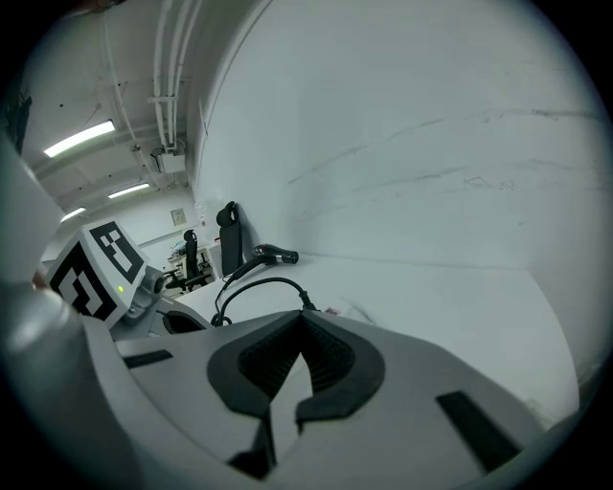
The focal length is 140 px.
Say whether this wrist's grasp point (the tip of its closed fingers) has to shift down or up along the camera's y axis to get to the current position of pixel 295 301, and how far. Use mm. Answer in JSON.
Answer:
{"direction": "down", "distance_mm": 79}

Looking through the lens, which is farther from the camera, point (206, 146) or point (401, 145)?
point (206, 146)

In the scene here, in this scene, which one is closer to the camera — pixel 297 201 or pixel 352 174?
pixel 352 174

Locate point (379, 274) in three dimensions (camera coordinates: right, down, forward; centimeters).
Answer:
(17.5, 7.7, 31.8)

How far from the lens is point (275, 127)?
494mm

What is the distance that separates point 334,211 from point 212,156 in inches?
63.18

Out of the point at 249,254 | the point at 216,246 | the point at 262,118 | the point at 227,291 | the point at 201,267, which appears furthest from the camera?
the point at 201,267

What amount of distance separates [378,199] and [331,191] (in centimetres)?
14.7

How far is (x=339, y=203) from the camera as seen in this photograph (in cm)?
41.7

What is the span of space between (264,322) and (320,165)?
17.62 inches

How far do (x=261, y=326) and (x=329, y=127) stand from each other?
0.472 metres

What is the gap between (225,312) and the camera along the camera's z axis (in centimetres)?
31.2

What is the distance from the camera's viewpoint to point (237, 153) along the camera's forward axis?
80.8cm

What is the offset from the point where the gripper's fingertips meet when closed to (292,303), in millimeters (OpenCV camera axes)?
(-22, 82, 194)

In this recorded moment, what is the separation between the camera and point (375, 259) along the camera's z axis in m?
0.383

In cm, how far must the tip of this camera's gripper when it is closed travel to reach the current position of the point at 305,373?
11.6

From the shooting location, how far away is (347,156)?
0.347 m

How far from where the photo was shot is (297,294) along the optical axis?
1.089ft

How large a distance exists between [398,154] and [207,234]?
5.357 ft

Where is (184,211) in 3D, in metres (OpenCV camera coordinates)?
(-3.827, -0.977, 3.721)

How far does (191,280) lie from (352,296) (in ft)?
4.481

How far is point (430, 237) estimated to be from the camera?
265 millimetres

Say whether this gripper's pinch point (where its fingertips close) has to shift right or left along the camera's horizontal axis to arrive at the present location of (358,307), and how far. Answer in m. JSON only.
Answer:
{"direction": "right", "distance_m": 0.101}

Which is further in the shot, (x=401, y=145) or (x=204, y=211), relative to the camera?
(x=204, y=211)

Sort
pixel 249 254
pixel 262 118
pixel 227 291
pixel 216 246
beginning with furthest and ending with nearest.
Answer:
pixel 216 246 > pixel 249 254 > pixel 262 118 > pixel 227 291

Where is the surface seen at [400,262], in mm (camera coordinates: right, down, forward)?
(245, 54, 333)

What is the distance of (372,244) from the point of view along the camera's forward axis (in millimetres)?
382
